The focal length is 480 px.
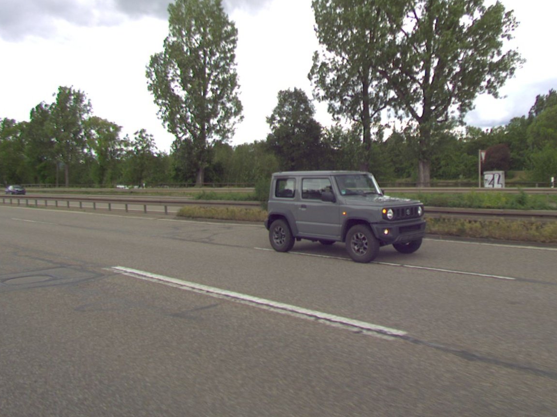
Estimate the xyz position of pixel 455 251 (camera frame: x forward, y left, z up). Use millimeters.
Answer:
(9093, -3426, -810)

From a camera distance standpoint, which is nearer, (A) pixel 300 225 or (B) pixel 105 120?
(A) pixel 300 225

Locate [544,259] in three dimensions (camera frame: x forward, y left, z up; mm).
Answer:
(8000, -4604, -867)

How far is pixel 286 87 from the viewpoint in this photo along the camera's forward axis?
159ft

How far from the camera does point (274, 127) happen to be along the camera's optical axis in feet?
154

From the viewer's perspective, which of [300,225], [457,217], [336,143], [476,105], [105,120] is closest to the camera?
[300,225]

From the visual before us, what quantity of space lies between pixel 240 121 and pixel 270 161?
6156 mm

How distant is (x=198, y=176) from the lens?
61.0 meters

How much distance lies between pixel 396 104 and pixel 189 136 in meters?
28.6

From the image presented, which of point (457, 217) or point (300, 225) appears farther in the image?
point (457, 217)

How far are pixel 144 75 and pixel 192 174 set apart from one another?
519 inches

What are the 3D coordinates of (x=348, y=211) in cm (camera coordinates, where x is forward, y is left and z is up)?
(1024, -150, -6)

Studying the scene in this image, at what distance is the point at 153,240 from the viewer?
39.9ft

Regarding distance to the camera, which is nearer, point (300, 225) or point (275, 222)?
point (300, 225)

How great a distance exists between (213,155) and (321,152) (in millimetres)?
16634

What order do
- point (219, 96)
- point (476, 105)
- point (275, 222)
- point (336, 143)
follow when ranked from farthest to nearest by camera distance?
point (219, 96) → point (336, 143) → point (476, 105) → point (275, 222)

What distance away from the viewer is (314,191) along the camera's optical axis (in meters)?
10.8

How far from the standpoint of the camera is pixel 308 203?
9723 mm

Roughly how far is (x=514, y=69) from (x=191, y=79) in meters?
35.9

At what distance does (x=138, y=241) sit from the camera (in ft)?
39.2

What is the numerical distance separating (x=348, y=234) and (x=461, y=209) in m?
3.43

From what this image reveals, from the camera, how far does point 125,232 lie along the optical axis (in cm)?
1452

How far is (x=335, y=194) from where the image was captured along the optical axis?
1007 centimetres
